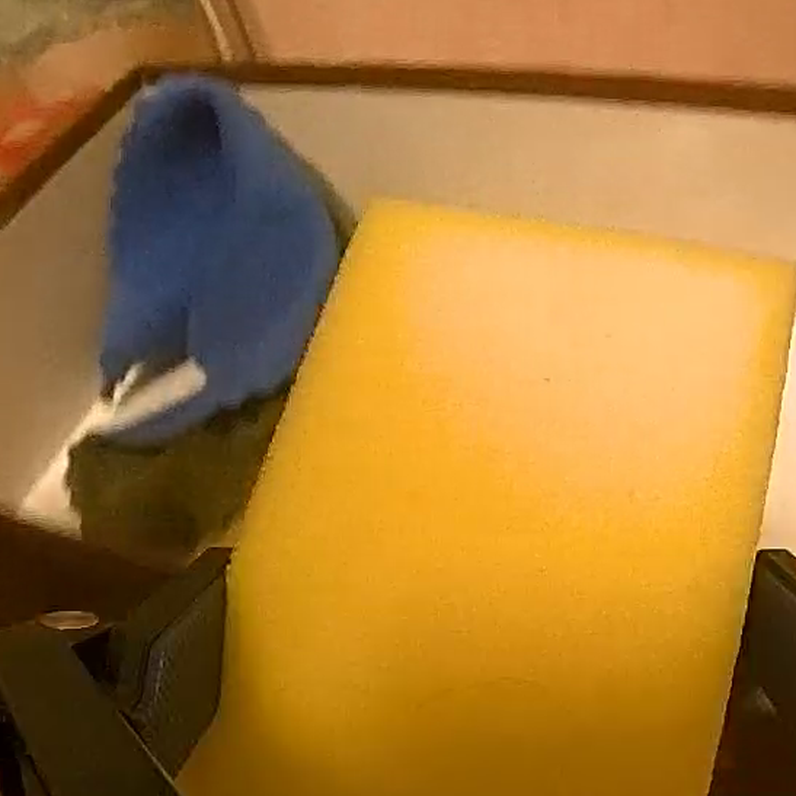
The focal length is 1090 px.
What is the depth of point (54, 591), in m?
0.293
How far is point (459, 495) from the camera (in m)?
0.128
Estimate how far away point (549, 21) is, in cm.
62.6
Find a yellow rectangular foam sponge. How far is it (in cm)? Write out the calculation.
Position in the image: (488, 578)
Opposite edges: (244, 515), (743, 618)
Size in the image = √((743 − 244)² + (618 − 515)²) = 510 px
Actual size ≈ 6.1 cm
Depth = focal length × actual size ÷ size in the image = 1090 × 6.1 ÷ 510 = 13.0 cm
